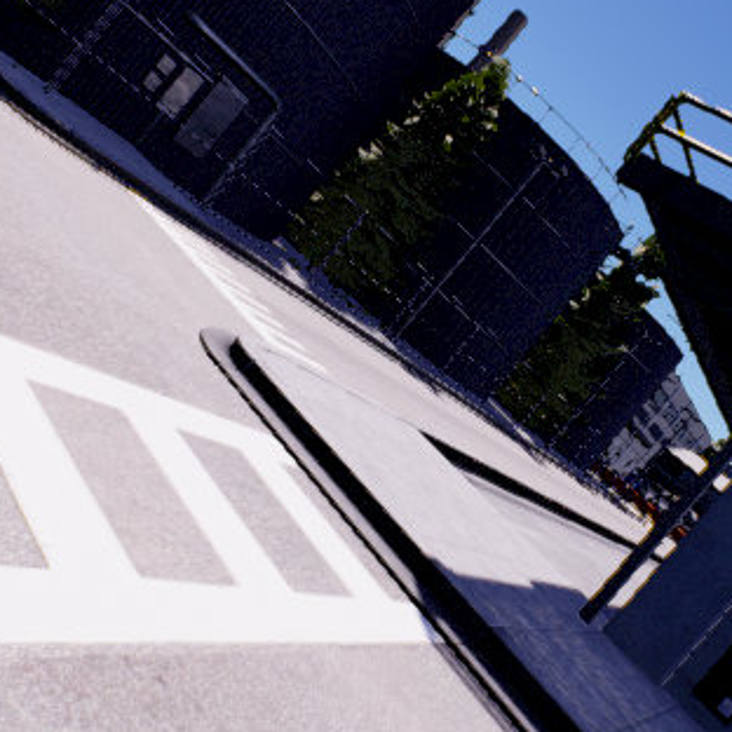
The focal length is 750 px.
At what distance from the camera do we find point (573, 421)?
164ft

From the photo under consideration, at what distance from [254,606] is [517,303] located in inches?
1390

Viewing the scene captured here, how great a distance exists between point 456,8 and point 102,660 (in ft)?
91.1

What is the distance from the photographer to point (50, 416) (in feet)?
16.7

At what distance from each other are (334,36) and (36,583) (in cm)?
2235

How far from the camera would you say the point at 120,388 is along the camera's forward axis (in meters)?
6.36

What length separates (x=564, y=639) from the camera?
8.33 meters

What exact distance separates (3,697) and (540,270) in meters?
37.3

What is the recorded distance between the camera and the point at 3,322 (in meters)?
5.86

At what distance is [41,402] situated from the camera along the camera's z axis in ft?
17.0

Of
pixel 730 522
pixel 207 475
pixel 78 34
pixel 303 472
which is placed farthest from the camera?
pixel 78 34

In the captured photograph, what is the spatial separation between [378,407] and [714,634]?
6.14 meters

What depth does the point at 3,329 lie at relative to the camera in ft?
18.9

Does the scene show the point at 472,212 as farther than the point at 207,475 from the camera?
Yes

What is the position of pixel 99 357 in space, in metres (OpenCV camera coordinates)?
(-2.22, -0.08, 6.62)

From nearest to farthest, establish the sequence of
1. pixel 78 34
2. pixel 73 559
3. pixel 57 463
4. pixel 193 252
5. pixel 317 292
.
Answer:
1. pixel 73 559
2. pixel 57 463
3. pixel 193 252
4. pixel 78 34
5. pixel 317 292

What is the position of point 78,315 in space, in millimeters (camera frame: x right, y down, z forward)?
(-2598, -475, 7162)

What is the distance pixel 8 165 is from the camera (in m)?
10.3

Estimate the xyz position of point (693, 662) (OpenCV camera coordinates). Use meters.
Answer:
(4.35, 3.92, 9.67)

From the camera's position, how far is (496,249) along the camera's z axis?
3678 cm

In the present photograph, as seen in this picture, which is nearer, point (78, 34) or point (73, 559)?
point (73, 559)

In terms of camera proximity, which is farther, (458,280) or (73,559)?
(458,280)

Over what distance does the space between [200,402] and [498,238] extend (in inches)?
1222
